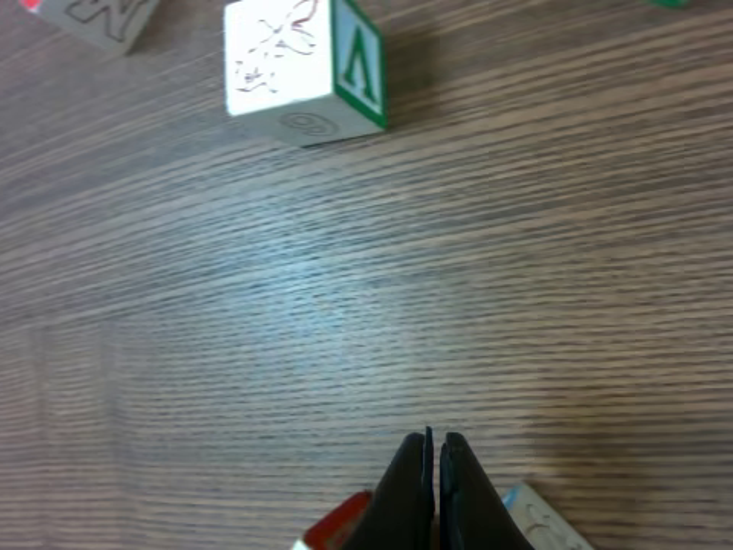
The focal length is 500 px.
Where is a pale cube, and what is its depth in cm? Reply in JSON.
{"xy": [306, 67], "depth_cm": 11.5}
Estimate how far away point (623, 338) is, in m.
0.118
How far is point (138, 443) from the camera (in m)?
0.168
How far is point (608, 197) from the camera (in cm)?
12.1
